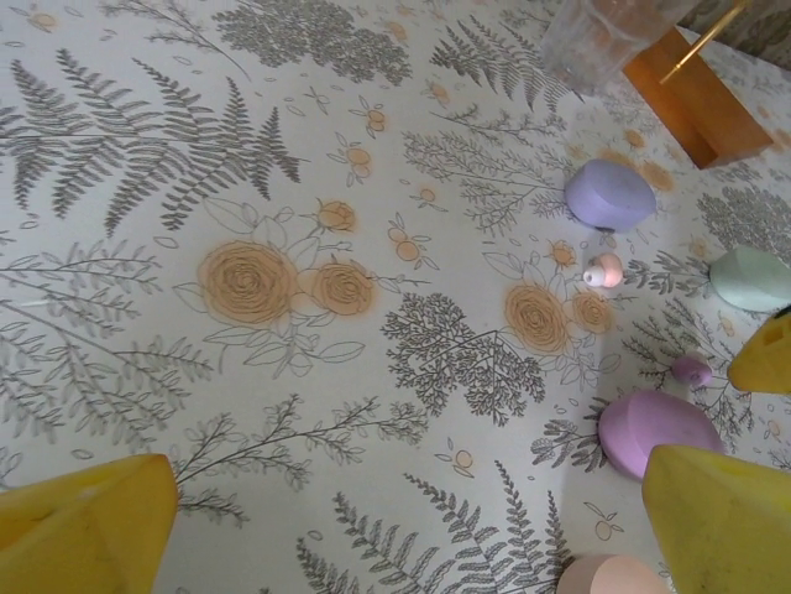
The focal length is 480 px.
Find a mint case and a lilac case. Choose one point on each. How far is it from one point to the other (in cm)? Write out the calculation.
Mint case: at (750, 277), depth ≈ 31.5 cm
Lilac case: at (611, 194), depth ≈ 29.3 cm
Difference across the image ≈ 11.4 cm
Depth difference = 31.5 - 29.3 = 2.2 cm
Straight-line distance = sqrt(difference across the image^2 + depth difference^2) = sqrt(11.4^2 + 2.2^2) = 11.6 cm
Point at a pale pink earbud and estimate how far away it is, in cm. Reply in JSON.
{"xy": [603, 271], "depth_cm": 28.0}
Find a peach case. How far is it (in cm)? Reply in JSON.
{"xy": [612, 574], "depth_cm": 17.8}
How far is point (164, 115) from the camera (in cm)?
22.4
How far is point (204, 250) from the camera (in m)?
0.200
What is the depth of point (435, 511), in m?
0.188
